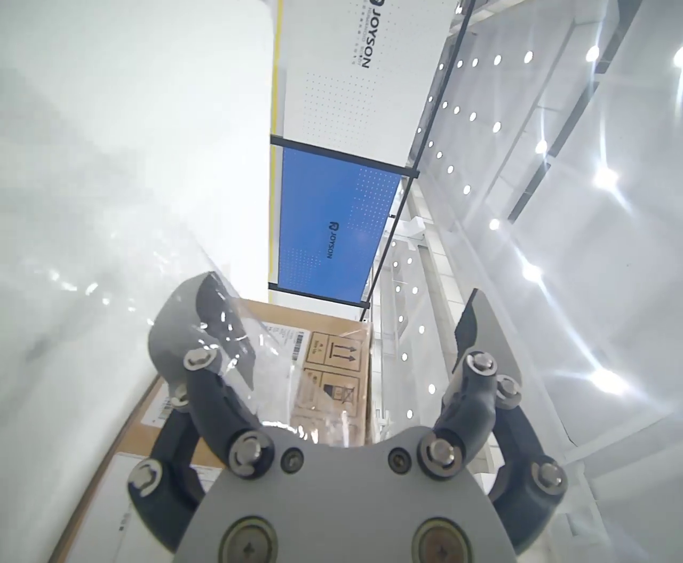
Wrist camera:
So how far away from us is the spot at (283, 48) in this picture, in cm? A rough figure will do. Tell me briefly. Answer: The camera is separated from the spot at (283, 48) by 152 cm.
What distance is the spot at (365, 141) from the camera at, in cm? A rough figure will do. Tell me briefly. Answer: The camera sees the spot at (365, 141) at a depth of 180 cm.
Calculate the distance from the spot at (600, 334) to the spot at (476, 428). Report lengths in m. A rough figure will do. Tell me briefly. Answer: The real-world distance between the spot at (600, 334) and the spot at (476, 428) is approximately 4.98 m.
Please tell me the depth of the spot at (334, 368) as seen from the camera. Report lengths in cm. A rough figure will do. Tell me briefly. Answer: The estimated depth of the spot at (334, 368) from the camera is 22 cm.
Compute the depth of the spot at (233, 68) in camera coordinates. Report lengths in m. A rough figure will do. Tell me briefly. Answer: In camera coordinates, the spot at (233, 68) has a depth of 0.20 m.
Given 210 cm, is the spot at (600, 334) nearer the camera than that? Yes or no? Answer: No
